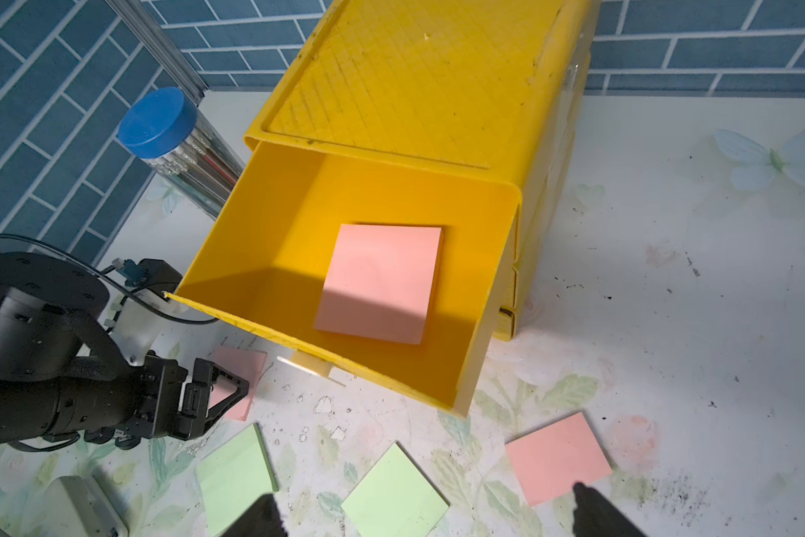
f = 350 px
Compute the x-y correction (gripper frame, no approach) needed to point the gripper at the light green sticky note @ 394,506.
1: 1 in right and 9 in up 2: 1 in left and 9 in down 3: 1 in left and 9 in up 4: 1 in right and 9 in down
2
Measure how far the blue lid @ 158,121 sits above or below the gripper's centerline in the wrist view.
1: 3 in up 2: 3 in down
1
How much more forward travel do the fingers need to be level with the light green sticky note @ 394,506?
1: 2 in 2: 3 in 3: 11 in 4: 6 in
4
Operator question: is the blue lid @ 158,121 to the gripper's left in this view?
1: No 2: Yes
2
